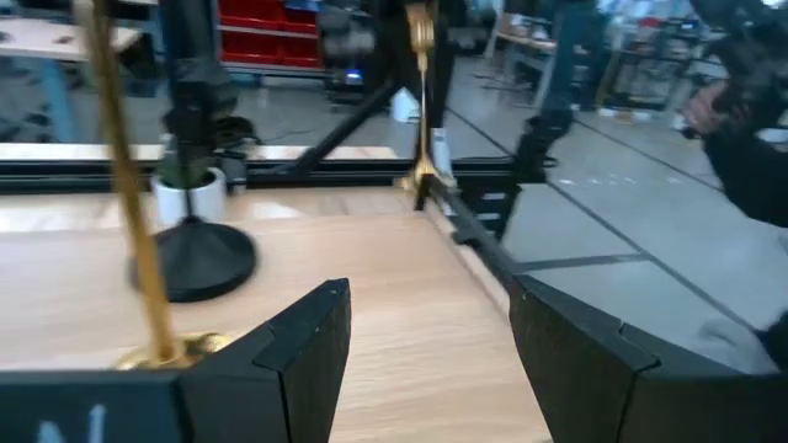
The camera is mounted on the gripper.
Q: Based on the wrist camera image, which vertical direction must the end effector shift to point directly at the gold holder at 170,352?
Down from the camera's view.
How far past the fingertips, in the pointing direction, is the gold holder at 170,352? (in mm) Roughly is fine.
Still 37 mm.
Please say whether the gold holder at 170,352 lies to the right of the robot's hand. True or false?
False
